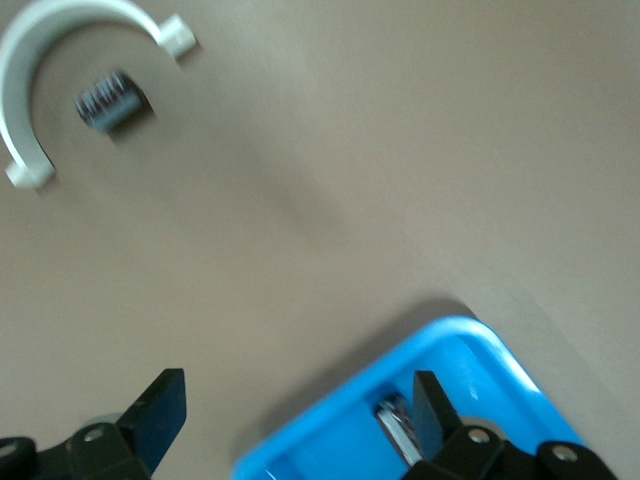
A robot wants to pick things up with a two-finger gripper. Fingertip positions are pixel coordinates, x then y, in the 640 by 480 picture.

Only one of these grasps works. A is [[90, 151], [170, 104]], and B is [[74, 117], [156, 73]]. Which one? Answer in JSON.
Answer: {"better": "B", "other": "slips"}

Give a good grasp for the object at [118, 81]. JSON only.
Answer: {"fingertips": [[113, 68], [124, 147]]}

